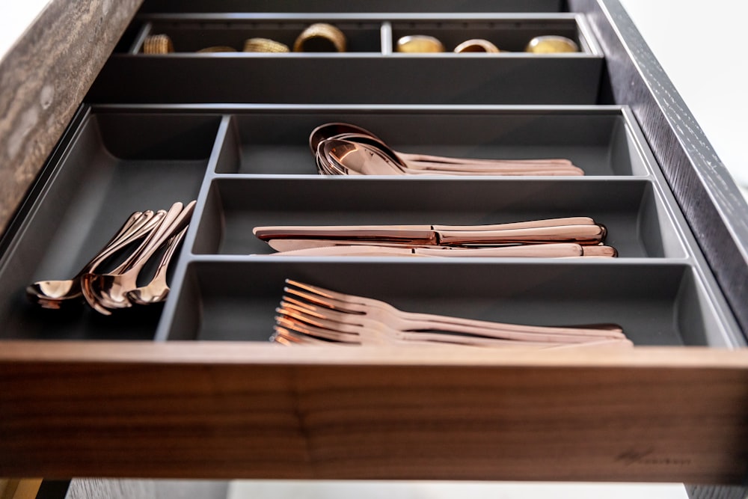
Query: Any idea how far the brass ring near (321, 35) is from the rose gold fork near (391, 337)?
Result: About 314 mm
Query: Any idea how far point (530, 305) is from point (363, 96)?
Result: About 248 mm
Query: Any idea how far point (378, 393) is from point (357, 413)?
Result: About 19 mm
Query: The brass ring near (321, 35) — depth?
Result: About 847 mm
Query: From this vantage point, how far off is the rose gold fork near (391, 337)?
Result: About 633 mm
